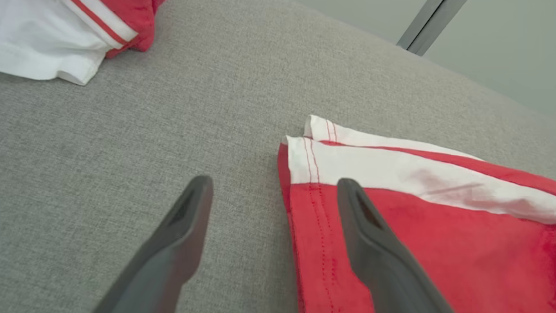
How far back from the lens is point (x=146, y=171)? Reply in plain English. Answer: Judging by eye, point (x=146, y=171) is 17.1 centimeters from the camera.
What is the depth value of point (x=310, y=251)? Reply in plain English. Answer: Point (x=310, y=251) has a depth from the camera of 14.9 centimeters.
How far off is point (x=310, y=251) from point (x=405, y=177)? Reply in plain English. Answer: A string stretched from point (x=405, y=177) to point (x=310, y=251) would measure 8.4 centimeters.
